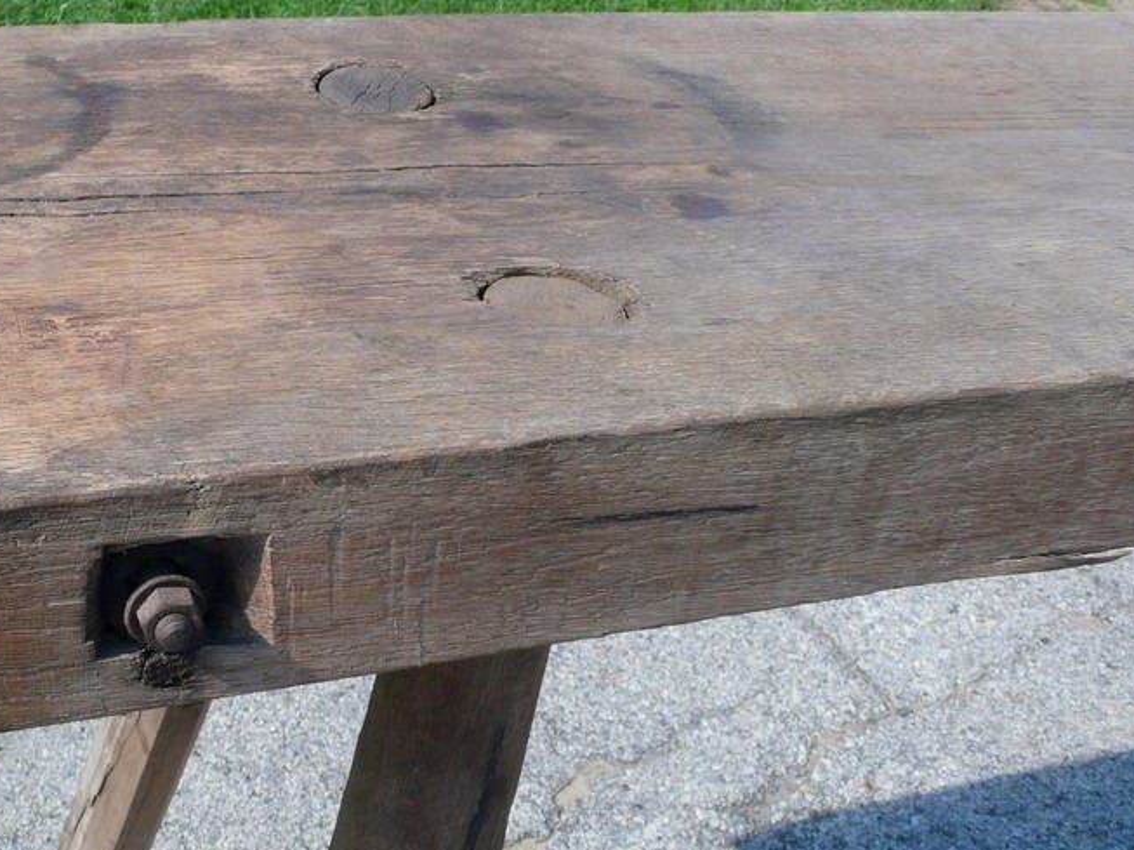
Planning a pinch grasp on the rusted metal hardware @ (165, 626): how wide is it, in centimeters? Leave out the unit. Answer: 3.0
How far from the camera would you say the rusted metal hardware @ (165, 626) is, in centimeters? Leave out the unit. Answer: 87.9
